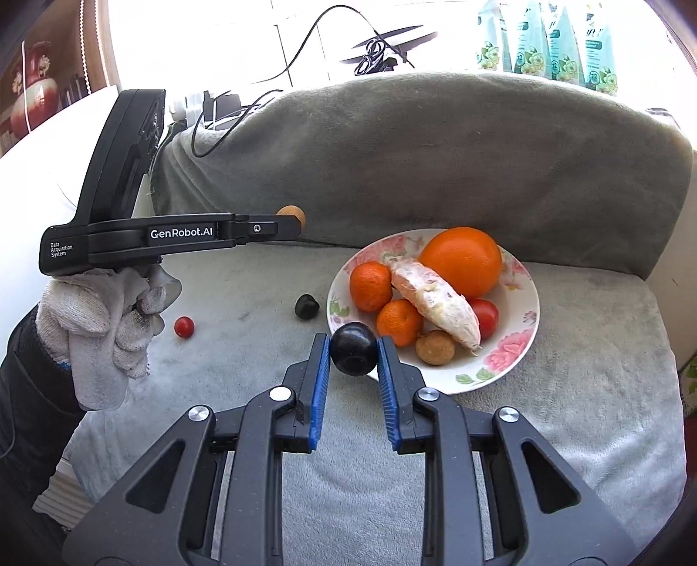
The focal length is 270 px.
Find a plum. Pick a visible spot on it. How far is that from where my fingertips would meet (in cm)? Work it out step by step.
Where the fingertips would meet: at (352, 349), depth ≈ 12.9 cm
Plum: at (353, 354), depth ≈ 10.8 cm
Forward = object depth - fingertip depth = 10.8 - 12.9 = -2.1 cm
Right of the fingertips ≈ 0.0 cm
Down from the fingertips ≈ -0.4 cm
Distance = √(forward² + right² + down²) = √((-2.1)² + 0.0² + (-0.4)²) = 2.1 cm
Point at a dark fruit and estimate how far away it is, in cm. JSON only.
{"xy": [306, 307], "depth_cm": 24.8}
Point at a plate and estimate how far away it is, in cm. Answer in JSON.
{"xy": [514, 344], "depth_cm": 16.1}
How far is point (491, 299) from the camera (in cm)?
21.1
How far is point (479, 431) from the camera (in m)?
0.063
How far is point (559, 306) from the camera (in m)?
0.196
